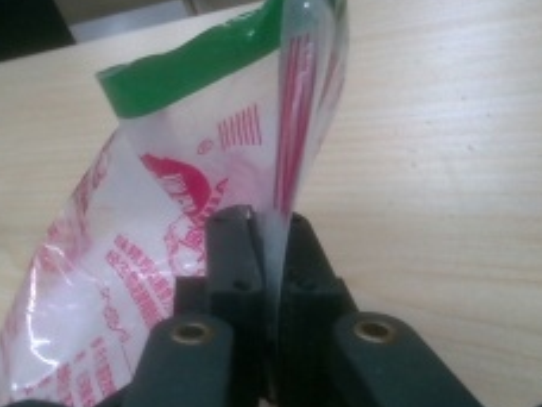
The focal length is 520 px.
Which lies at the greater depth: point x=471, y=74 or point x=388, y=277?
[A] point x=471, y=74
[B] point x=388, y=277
[A] point x=471, y=74
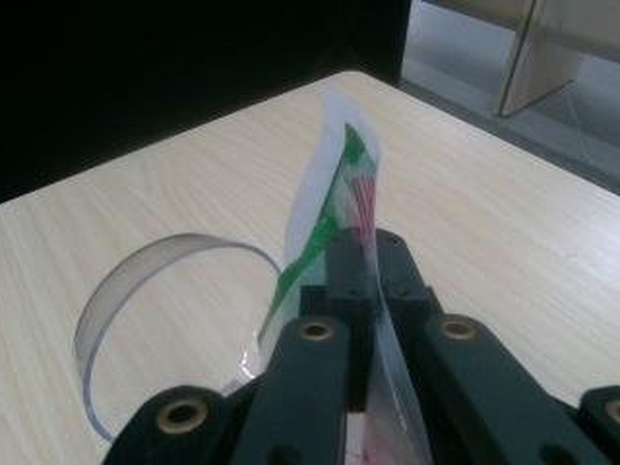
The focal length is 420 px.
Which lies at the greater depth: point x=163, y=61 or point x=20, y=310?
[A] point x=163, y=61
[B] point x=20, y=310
[A] point x=163, y=61
